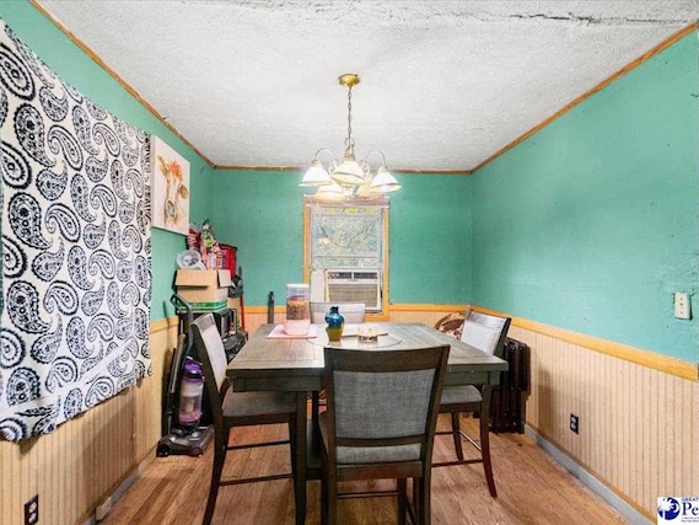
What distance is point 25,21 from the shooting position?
59.1 inches

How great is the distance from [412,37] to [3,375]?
87.7 inches

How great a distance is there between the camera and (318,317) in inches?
124

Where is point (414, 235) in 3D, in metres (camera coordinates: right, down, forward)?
(0.76, -0.31, 4.31)

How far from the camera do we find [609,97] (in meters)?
2.18

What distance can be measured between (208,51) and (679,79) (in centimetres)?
232

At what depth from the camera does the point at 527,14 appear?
1.63 meters

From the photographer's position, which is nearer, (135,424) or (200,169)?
(135,424)

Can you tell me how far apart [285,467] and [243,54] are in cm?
253

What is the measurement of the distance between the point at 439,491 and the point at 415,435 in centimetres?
100

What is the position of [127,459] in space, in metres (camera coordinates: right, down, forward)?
(-1.35, 1.20, 2.22)

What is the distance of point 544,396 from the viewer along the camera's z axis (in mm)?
2788

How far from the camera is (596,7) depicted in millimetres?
1592

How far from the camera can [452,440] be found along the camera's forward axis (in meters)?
2.87

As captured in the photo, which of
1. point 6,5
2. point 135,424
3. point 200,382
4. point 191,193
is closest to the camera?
point 6,5

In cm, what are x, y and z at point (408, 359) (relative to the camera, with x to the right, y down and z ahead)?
(22, 37, 141)

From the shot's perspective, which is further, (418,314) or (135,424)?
(418,314)

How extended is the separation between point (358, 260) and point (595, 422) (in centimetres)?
268

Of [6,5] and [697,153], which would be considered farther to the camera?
[697,153]

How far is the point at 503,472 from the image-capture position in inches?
95.6

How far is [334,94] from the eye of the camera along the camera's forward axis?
7.87 ft

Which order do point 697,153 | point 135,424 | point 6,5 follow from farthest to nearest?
point 135,424 → point 697,153 → point 6,5

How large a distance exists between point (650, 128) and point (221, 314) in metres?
3.09
